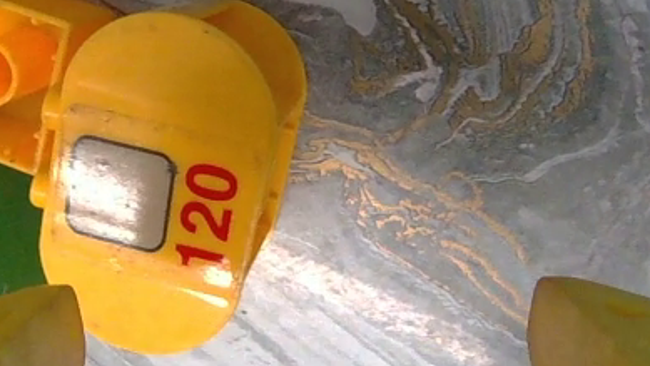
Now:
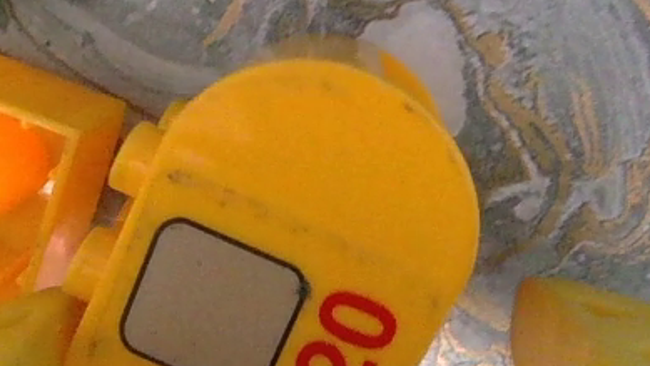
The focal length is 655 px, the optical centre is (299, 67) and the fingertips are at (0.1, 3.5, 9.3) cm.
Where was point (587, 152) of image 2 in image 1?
[471, 47]
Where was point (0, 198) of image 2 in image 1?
[21, 77]
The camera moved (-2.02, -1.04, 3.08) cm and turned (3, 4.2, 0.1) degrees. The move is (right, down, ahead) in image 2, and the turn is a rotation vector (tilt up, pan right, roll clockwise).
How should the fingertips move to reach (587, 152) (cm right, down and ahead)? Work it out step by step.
In image 1: (471, 47)
Lens distortion: small
Corrected for the turn = (471, 47) rotated by (-3, -4.2, -0.1) degrees = (421, 81)
Disparity in x = 421 - 587 = -166 px
Pixels from centre = 421 - 299 = 122 px
Depth = (focal length · move right - pixels from centre · move ahead) / disparity = (655 · (-2.02) - 122 · 3.08) / (-166) = (-1323.1 - 375.76) / (-166) = -1698.86 / (-166) = 10.2 cm
Right of the camera = (x - centre x) · depth / focal length = (587 - 299) · 10.2 / 655 = 4.5 cm
Down from the camera = (y - centre y) · depth / focal length = (152 - 67) · 10.2 / 655 = 1.3 cm
Offset = (right, down, depth) - fingertips = (4.5, 1.3, 10.2) - (0.1, 3.5, 9.3) = (4.4, -2.2, 0.9) cm
Between the fingers? no
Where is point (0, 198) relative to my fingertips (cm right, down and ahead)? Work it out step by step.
In image 1: (21, 77)
Lens distortion: small
Corrected for the turn = (21, 77) rotated by (-3, -4.2, -0.1) degrees = (-38, 113)
Disparity in y = 113 - 198 = -85 px
Pixels from centre = 113 - 67 = 46 px
Depth = (focal length · move down - pixels from centre · move ahead) / disparity = (655 · (-1.04) - 46 · 3.08) / (-85) = (-681.2 - 141.68) / (-85) = -822.88 / (-85) = 9.7 cm
Right of the camera = (x - centre x) · depth / focal length = (0 - 299) · 9.7 / 655 = -4.4 cm
Down from the camera = (y - centre y) · depth / focal length = (198 - 67) · 9.7 / 655 = 1.9 cm
Offset = (right, down, depth) - fingertips = (-4.4, 1.9, 9.7) - (0.1, 3.5, 9.3) = (-4.5, -1.6, 0.4) cm
Between the fingers? maybe
